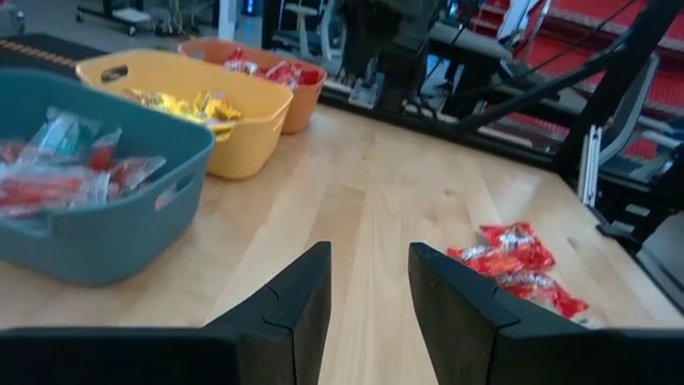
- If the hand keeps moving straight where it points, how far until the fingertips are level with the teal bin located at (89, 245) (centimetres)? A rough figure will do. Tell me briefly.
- It's 9 cm.
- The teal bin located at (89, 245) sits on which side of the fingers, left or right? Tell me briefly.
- I'd say left.
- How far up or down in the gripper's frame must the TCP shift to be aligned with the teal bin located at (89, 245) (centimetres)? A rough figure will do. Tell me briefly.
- You'd move 4 cm down.
